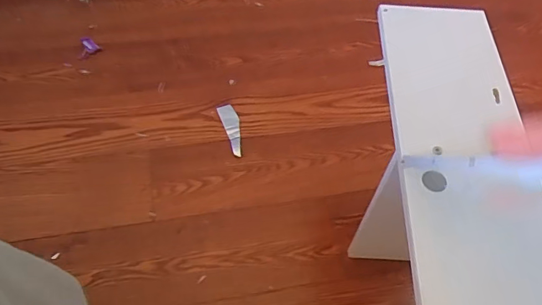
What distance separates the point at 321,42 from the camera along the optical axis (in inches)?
38.39

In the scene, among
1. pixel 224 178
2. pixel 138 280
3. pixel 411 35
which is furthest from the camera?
pixel 224 178

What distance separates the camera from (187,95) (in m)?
0.88

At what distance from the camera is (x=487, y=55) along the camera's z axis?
581 millimetres

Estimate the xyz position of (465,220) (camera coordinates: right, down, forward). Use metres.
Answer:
(0.185, 0.065, 0.416)

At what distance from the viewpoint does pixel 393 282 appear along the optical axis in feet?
2.28

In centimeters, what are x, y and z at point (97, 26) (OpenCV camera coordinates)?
(-38.2, -27.6, 95.9)

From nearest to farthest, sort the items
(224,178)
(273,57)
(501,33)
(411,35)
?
1. (411,35)
2. (224,178)
3. (273,57)
4. (501,33)

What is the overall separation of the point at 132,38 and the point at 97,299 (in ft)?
1.84

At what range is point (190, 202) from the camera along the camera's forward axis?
2.458 feet

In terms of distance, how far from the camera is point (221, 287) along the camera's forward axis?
2.215 feet

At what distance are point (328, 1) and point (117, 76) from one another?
1.701 ft

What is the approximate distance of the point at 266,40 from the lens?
3.193 feet

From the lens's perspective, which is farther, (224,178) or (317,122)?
(317,122)

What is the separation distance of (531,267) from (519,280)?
0.02m

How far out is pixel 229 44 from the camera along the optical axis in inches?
37.73

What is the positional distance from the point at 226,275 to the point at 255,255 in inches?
2.20

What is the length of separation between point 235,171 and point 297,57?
0.32 metres

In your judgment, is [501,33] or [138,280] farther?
[501,33]

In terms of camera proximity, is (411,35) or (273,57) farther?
(273,57)

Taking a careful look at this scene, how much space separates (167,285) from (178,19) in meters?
0.59

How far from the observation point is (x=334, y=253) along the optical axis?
717 millimetres

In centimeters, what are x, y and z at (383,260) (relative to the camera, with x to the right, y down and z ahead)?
(18.5, 17.8, 71.5)
